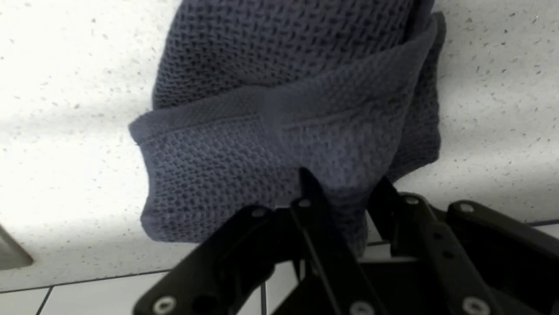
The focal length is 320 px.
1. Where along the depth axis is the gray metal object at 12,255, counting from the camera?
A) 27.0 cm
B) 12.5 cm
A
